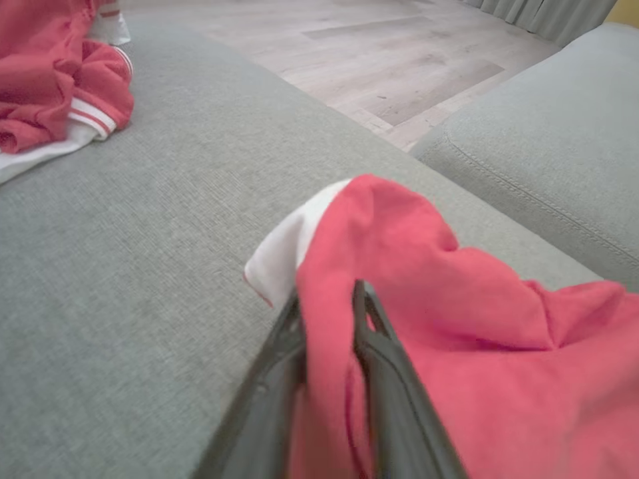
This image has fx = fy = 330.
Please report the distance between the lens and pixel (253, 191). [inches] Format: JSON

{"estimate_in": 8.0}

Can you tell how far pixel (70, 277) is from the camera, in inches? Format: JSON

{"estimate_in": 5.6}

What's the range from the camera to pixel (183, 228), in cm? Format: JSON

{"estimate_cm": 17.2}

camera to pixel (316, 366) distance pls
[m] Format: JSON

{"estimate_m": 0.073}

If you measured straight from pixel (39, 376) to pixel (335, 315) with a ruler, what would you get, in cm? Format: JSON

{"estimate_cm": 11.6}

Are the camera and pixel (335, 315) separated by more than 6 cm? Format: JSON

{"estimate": true}

